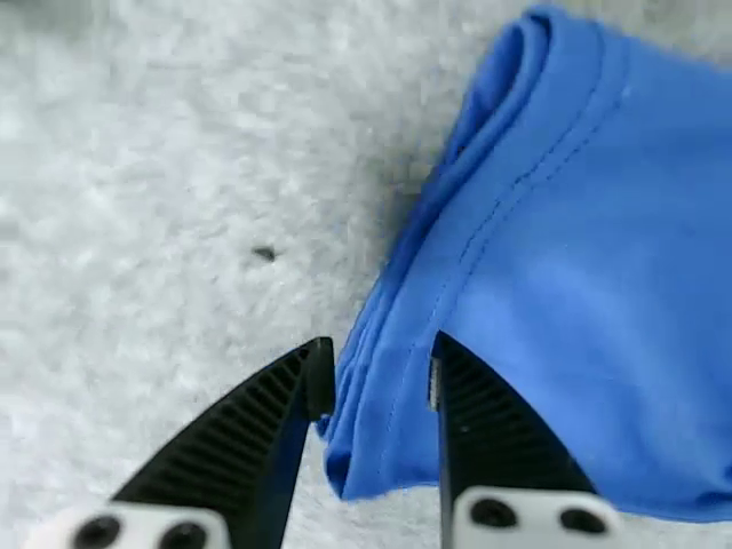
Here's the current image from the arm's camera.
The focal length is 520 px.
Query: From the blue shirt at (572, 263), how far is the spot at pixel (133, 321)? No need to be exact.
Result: 12 cm.
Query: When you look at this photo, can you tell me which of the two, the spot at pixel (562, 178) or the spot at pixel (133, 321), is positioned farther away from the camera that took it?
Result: The spot at pixel (133, 321).
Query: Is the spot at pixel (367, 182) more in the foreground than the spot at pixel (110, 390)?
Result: Yes.
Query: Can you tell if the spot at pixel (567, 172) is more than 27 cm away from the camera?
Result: No.
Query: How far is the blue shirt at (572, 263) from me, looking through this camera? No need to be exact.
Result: 12 cm.
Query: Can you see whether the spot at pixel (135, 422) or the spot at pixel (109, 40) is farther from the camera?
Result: The spot at pixel (135, 422).
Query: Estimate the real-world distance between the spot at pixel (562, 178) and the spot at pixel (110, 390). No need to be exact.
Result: 15 cm.
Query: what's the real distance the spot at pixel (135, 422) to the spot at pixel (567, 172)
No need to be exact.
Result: 16 cm.
